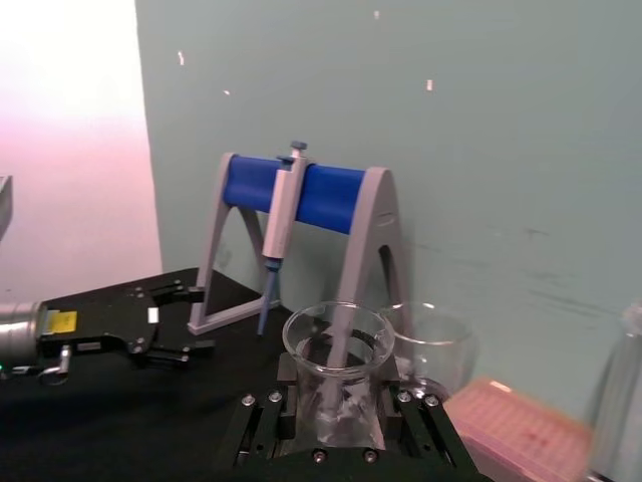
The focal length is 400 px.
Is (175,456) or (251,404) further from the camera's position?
(175,456)

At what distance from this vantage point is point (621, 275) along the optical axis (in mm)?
335

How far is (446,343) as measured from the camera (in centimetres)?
37.6

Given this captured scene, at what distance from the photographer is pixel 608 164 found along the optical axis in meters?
0.33

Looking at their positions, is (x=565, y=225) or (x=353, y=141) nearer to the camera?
(x=565, y=225)

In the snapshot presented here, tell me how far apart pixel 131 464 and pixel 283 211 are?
0.29 m

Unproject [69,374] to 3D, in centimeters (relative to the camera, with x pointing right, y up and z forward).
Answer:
(-32.0, -17.1, 50.3)

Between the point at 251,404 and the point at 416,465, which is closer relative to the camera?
the point at 416,465

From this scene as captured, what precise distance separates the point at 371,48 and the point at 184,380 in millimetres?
475

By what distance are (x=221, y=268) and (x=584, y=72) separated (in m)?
0.73

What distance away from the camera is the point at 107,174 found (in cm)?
100.1

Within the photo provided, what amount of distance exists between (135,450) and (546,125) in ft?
1.64

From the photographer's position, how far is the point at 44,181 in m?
0.92

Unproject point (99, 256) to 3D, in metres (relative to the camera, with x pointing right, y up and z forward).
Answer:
(-0.577, -0.041, 1.037)

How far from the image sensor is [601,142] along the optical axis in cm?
32.8

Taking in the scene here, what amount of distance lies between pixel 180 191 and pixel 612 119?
0.87 m

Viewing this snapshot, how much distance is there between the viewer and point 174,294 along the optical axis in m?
0.43

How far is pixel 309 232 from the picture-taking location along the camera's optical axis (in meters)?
0.64

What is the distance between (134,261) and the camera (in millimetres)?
1099

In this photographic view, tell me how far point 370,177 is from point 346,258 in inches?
3.38

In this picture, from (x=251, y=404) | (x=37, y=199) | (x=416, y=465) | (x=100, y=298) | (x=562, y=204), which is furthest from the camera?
(x=37, y=199)

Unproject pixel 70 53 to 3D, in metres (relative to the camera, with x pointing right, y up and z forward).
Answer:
(-0.565, 0.428, 0.892)

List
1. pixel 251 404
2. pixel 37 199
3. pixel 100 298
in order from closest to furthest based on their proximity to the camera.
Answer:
pixel 251 404 < pixel 100 298 < pixel 37 199
